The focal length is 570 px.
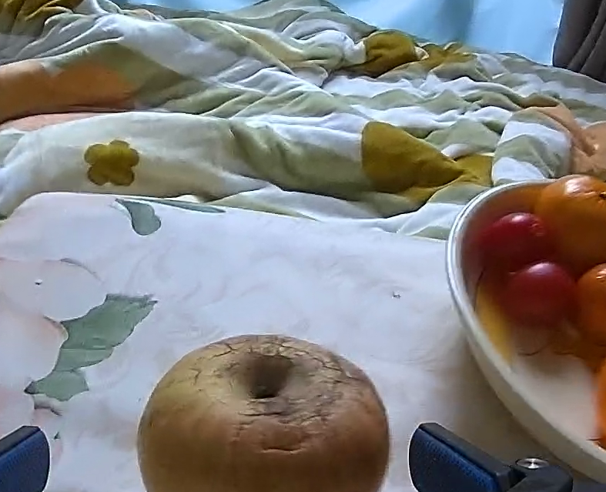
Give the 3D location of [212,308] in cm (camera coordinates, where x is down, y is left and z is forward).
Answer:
(2.8, 4.0, 25.2)

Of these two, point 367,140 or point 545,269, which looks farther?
point 367,140

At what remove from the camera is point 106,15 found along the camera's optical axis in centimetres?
79.9

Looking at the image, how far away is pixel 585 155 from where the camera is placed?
780mm

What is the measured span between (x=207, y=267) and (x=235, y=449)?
150mm

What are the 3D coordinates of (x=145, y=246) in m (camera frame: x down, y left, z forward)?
(0.000, 0.079, 0.283)

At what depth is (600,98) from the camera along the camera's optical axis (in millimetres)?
1046

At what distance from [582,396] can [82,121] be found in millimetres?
647

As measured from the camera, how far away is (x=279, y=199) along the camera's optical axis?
65.6cm

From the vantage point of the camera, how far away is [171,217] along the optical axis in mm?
304

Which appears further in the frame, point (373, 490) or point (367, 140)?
point (367, 140)

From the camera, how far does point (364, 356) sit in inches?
9.32

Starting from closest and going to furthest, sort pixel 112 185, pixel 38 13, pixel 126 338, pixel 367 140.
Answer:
pixel 126 338 < pixel 112 185 < pixel 367 140 < pixel 38 13

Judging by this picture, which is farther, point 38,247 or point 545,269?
point 38,247

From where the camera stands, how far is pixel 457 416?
0.215 meters

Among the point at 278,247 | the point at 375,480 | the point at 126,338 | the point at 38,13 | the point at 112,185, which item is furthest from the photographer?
the point at 38,13

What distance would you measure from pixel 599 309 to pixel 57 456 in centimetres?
23.1

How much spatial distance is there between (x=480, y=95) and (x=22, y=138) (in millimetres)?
711

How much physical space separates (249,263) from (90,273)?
0.078 m

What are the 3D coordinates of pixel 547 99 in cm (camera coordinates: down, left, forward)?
(-25.3, -41.9, 89.8)

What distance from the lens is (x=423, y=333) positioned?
250 millimetres

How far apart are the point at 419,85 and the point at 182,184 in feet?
1.683

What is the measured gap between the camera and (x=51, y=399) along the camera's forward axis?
0.667 ft
